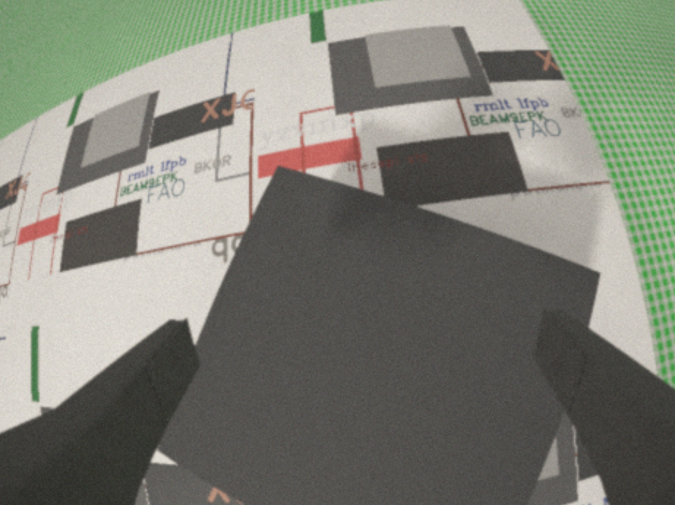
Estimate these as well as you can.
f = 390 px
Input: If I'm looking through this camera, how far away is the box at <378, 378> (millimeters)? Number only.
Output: 152
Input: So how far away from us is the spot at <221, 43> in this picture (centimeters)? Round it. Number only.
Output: 34
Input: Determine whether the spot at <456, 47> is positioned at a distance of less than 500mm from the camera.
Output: Yep.
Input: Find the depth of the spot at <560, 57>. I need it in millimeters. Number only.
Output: 989
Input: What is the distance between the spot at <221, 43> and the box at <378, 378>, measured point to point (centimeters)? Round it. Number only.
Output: 35
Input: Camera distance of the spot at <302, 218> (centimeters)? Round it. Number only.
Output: 18
